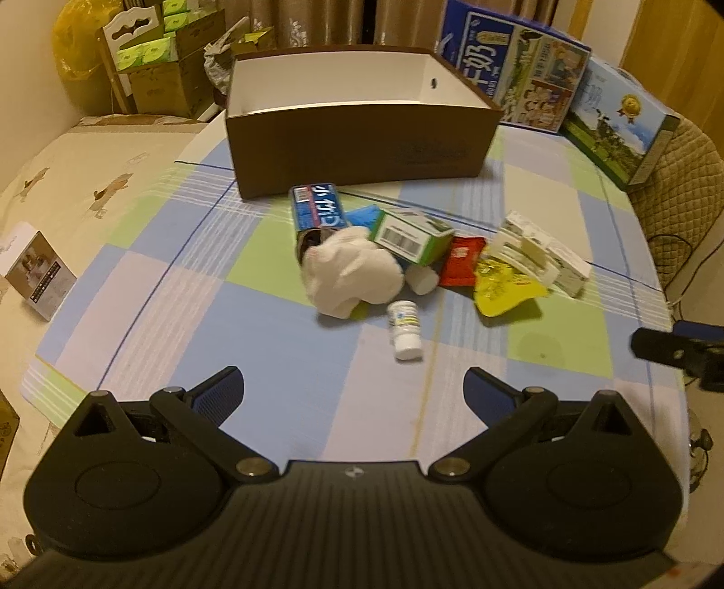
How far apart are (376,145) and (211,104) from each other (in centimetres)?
115.2

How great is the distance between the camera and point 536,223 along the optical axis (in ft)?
1.361

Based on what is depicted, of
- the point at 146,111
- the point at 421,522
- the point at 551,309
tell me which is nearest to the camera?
the point at 421,522

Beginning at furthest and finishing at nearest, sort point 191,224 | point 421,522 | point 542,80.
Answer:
point 542,80 > point 191,224 > point 421,522

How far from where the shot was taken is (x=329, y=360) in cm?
28.9

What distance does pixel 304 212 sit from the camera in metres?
0.350

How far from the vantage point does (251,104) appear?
507 mm

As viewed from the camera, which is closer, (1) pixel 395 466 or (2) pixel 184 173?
(1) pixel 395 466

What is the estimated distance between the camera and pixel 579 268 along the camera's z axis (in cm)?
32.6

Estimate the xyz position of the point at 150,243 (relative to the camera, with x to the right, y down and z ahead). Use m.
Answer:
(-0.243, -0.053, 0.349)

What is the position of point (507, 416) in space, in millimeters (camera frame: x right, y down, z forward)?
(41, 34, 78)

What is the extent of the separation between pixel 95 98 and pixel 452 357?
1.790 m

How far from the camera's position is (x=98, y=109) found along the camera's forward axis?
1.095 metres

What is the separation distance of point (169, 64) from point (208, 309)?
1090 mm

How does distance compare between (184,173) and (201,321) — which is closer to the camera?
(201,321)

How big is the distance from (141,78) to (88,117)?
519 millimetres

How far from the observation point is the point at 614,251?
0.402m

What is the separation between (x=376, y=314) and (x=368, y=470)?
0.260 metres

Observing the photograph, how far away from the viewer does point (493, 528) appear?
0.042 meters

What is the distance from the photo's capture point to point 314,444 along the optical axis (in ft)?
0.806

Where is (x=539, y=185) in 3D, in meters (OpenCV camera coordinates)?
(0.296, -0.162, 0.464)

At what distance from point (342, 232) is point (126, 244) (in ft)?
0.914

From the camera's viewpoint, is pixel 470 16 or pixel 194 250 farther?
pixel 470 16
